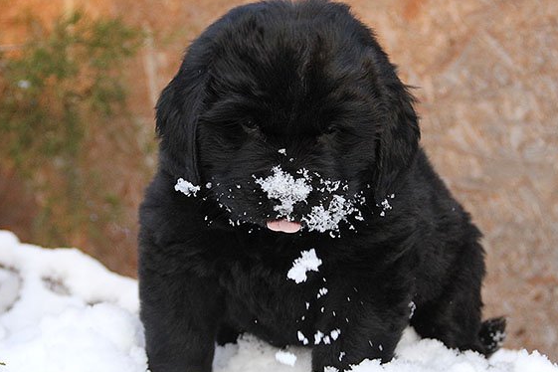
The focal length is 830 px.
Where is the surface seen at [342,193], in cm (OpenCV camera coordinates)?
(17, 2, 226)

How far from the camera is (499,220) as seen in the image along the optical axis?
433cm

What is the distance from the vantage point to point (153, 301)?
2.57m

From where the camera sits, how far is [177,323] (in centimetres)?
256

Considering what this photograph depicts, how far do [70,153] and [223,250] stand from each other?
2.79 meters

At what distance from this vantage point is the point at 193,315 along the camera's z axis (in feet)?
8.39

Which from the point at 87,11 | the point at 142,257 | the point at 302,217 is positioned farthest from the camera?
the point at 87,11

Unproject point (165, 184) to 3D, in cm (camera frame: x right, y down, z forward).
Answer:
(-35, 0, 255)

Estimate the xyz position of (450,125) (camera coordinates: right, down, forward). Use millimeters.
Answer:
(905, -318, 4389)

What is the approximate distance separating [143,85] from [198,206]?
113 inches

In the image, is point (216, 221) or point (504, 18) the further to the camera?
point (504, 18)

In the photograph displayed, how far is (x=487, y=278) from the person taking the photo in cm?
436

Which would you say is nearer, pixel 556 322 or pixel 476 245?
pixel 476 245

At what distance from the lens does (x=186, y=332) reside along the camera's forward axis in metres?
2.56

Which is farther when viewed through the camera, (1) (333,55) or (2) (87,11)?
(2) (87,11)

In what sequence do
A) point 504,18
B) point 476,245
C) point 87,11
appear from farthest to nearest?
point 87,11
point 504,18
point 476,245

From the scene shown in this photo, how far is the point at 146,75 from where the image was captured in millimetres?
5145

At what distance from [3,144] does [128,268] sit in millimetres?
1075

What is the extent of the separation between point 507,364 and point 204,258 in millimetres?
1147

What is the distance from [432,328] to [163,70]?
2.70 metres

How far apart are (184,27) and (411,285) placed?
2.85m

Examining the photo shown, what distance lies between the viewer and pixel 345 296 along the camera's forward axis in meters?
2.46

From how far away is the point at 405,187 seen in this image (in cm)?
258
